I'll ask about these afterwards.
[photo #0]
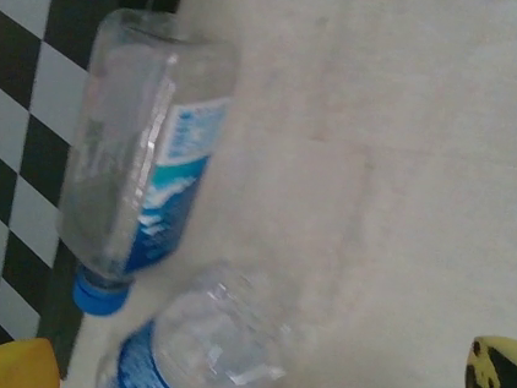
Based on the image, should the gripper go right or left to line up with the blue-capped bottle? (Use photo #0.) left
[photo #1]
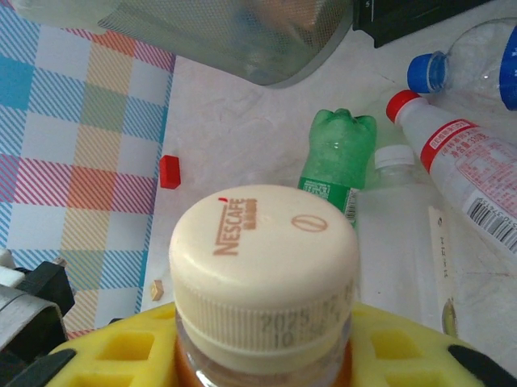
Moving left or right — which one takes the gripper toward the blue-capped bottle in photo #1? right
